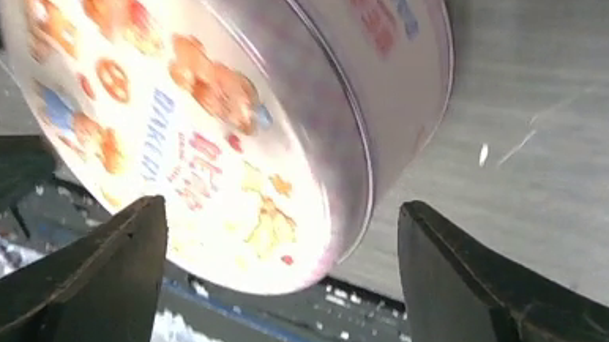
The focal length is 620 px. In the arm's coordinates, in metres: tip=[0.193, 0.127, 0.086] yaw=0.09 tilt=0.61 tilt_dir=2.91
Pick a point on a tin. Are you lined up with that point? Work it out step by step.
Tin: at (251, 51)
Spot straight below the gripper: (302, 186)
Offset right in the picture: about -0.014 m
Offset up in the picture: about 0.036 m
Picture right, in the arm's axes = (cos(yaw), sin(yaw)) = (cos(0.09), sin(0.09)) = (0.996, 0.090)
Picture up, in the arm's axes = (-sin(yaw), cos(yaw)) = (-0.090, 0.996)
Move = offset right * picture right + offset up * picture up = -0.014 * (0.996, 0.090) + 0.036 * (-0.090, 0.996) = (-0.017, 0.035) m
Goal = tip + move = (0.193, 0.127) + (-0.017, 0.035) = (0.176, 0.162) m
Distance to move = sqrt((-0.017)^2 + 0.035^2) = 0.039 m
Lined up (within 0.02 m)? 0.039 >= 0.02, so no
